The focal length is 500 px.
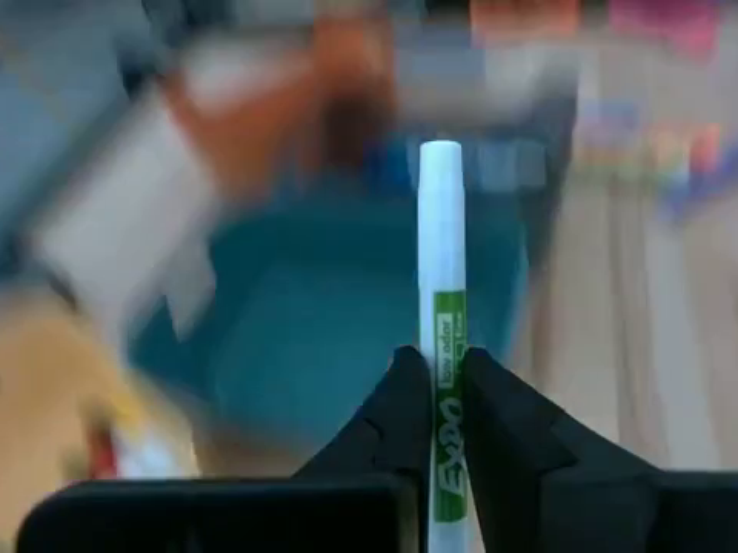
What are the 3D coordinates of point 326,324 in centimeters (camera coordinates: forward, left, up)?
(35.2, 2.9, -3.4)

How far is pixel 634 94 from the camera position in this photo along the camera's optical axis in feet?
1.49

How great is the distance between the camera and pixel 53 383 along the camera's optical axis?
13.39 inches

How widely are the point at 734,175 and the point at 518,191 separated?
0.15 m

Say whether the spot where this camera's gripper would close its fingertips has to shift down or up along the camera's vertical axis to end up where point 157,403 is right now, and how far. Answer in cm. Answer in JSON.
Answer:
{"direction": "down", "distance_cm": 4.5}

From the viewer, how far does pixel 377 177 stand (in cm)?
43.9

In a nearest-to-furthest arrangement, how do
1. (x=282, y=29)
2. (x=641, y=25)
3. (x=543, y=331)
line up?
(x=543, y=331) < (x=641, y=25) < (x=282, y=29)

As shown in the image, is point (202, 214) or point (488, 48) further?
point (488, 48)

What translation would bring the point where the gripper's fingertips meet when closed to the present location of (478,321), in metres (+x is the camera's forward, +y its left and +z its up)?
(0.208, -0.056, -0.009)

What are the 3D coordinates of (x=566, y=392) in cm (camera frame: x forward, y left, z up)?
(28.5, -11.6, -6.8)

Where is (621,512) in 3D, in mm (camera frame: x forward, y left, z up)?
(40, -21, -20)

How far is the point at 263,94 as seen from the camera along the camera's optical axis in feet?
1.71

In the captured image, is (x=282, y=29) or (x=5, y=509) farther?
(x=282, y=29)

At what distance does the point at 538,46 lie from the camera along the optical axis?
54.5cm

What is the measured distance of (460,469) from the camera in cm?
9.3

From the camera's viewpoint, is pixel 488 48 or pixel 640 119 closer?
pixel 640 119

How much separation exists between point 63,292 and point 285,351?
0.714 feet

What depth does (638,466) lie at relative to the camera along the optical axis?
5.8 centimetres

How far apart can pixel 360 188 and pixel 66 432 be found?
0.28m

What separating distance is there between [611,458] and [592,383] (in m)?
0.25

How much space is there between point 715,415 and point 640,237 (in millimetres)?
135

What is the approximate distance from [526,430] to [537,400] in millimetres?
11

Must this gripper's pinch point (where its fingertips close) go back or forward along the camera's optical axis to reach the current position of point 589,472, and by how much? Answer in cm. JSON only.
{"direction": "back", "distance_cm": 5.3}

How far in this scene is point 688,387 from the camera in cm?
27.0

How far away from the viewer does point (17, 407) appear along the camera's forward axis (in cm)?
33.1

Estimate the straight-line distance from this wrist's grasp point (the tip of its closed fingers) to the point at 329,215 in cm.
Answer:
22.1

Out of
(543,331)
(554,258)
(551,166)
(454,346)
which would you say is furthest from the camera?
(551,166)
